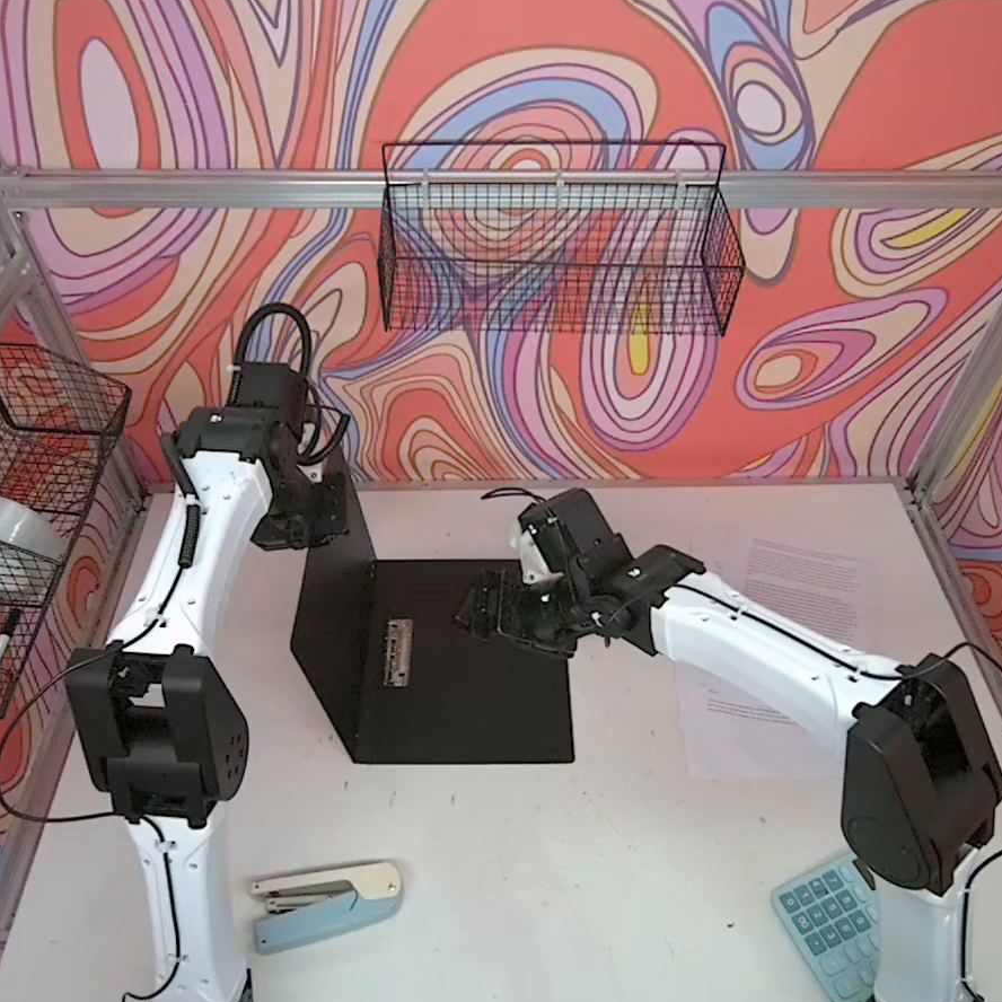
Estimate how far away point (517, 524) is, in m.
0.771
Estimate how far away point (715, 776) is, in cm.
93.8
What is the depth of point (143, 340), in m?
1.078
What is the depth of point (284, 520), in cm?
79.0
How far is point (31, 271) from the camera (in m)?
0.965
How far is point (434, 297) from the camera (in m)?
1.059
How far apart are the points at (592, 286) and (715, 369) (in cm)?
22.3
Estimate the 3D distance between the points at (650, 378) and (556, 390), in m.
0.132
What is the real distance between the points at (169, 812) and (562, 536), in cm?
37.1
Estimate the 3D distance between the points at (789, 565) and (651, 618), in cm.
58.2
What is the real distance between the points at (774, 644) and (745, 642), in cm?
2.1
